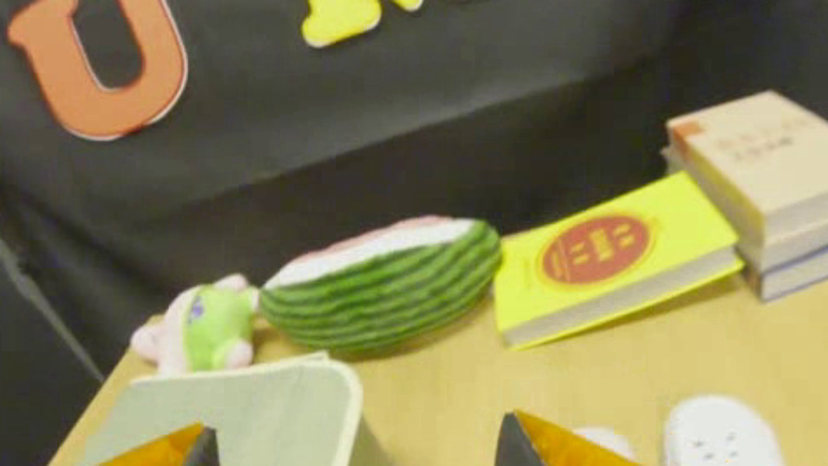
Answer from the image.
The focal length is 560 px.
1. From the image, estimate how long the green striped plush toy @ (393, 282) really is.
285 mm
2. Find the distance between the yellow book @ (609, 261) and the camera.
564 mm
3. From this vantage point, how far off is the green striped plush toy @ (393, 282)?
592 mm
